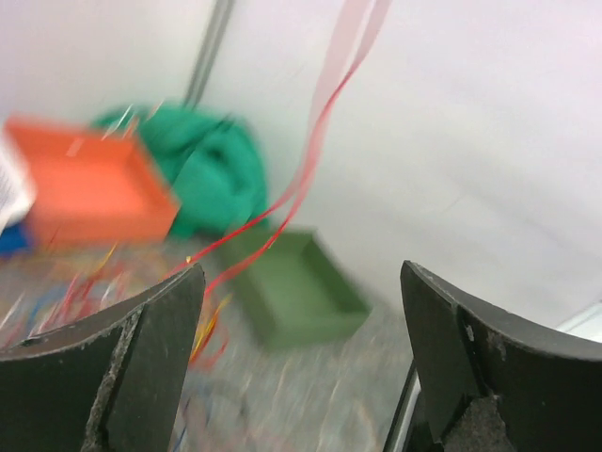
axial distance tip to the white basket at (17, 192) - 17 centimeters
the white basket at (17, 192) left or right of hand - left
